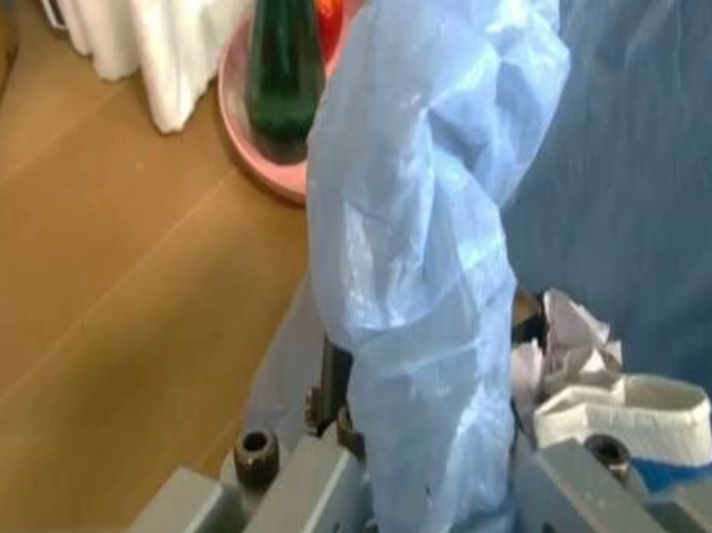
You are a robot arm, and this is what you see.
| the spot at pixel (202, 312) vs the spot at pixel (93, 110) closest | spot at pixel (202, 312) |
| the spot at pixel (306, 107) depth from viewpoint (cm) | 46.8 |
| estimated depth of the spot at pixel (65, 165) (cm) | 48.3 |
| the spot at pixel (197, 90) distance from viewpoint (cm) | 50.7 |
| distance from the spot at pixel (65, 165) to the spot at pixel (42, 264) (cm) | 8.1 |
